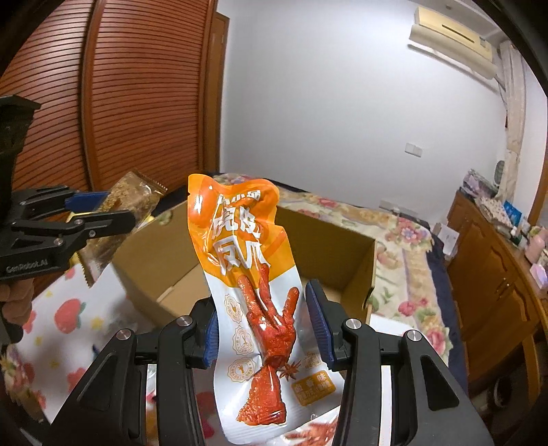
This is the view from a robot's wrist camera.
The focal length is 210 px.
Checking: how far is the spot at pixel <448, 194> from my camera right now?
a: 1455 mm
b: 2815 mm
a
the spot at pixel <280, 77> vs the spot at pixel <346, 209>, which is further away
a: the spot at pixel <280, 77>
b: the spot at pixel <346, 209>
a
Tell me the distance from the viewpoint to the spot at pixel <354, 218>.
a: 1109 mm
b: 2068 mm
a
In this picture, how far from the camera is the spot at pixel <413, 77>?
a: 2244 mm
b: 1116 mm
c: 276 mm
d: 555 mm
b
